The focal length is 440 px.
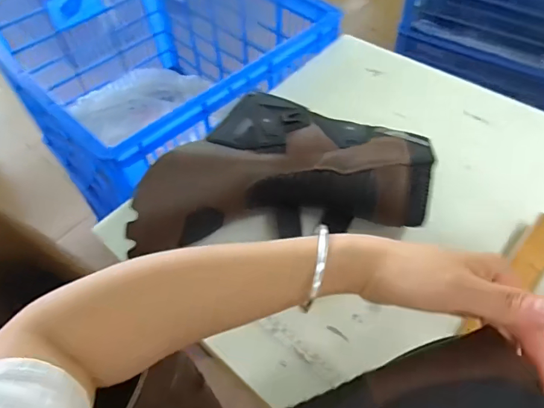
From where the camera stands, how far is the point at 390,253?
0.918 ft

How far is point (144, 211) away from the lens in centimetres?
42.5

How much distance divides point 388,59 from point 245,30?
0.383 m

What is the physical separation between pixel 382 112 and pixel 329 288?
16.43 inches

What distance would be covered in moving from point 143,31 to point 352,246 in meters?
1.120

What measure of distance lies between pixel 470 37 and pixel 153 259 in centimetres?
153.2

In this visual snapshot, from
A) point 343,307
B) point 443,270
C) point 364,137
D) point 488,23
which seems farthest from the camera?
point 488,23

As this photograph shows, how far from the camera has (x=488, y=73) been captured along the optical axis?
1.540 meters

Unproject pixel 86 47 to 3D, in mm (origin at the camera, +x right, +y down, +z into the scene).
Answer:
(-485, -407, 1121)

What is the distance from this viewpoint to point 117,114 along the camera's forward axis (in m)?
1.203

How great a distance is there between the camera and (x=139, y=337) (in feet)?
0.998

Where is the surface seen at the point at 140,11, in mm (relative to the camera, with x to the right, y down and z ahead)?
(-355, -520, 1165)

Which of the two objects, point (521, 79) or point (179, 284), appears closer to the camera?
point (179, 284)

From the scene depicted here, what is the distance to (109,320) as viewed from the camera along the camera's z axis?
0.963 feet

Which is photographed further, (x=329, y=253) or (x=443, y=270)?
(x=329, y=253)

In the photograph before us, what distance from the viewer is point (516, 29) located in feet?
4.638

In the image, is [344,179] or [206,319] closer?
[206,319]

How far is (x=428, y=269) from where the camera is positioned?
260 mm

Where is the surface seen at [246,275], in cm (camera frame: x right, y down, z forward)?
(-1.9, 5.2, 31.9)

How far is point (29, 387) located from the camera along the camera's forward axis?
0.242 m

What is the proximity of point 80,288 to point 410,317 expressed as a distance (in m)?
0.316

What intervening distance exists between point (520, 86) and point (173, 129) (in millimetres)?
1353

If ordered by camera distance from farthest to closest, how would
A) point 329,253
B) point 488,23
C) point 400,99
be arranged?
point 488,23 → point 400,99 → point 329,253
